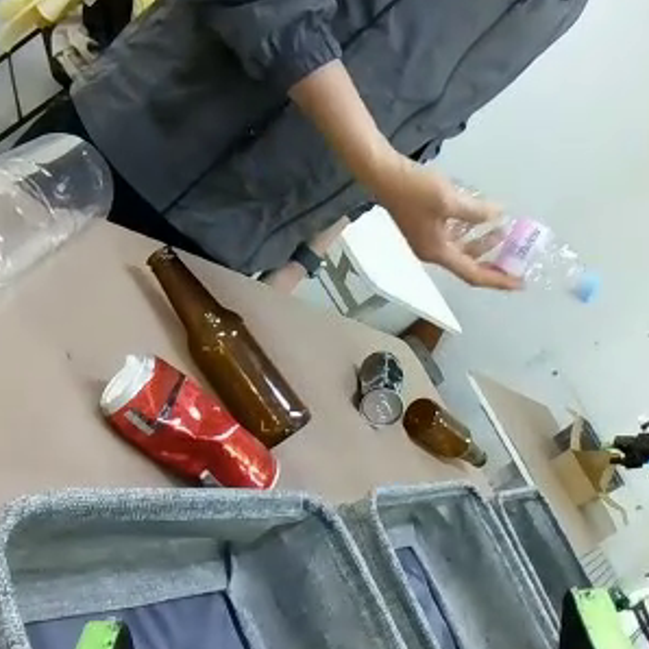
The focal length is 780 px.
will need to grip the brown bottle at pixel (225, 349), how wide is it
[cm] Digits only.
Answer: 4.9
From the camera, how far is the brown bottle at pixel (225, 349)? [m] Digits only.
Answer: 0.627
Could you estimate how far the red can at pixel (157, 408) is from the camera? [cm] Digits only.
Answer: 49.8
